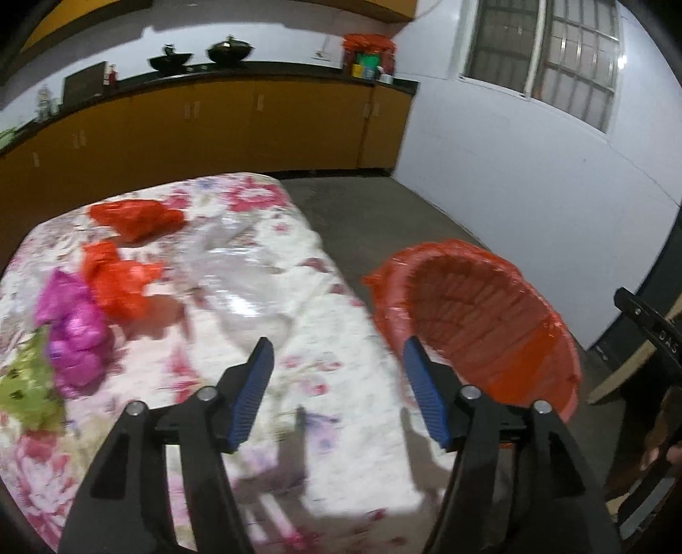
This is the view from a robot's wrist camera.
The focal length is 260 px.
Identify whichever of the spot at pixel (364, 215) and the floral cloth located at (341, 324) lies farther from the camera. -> The spot at pixel (364, 215)
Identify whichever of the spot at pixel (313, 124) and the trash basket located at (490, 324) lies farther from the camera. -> The spot at pixel (313, 124)
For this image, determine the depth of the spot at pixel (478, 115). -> 123.1cm
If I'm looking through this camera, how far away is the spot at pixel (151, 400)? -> 13.6cm
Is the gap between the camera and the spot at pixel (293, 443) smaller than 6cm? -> No
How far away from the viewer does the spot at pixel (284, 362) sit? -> 18.4cm
